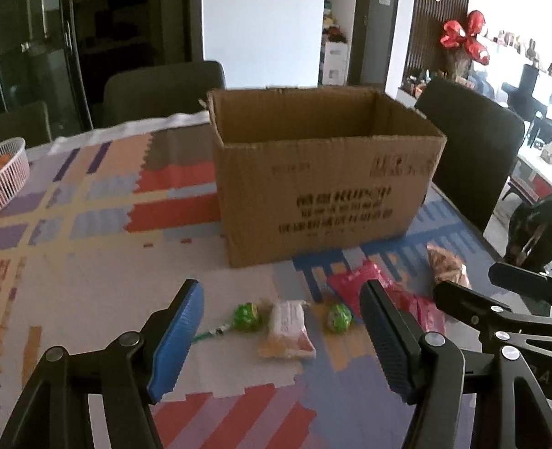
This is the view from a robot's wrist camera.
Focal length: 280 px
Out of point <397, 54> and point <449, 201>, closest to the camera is point <449, 201>.
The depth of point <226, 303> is 276mm.
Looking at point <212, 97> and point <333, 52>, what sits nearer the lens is point <212, 97>.
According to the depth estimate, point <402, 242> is 342mm from the camera.
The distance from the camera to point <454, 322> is 252mm.
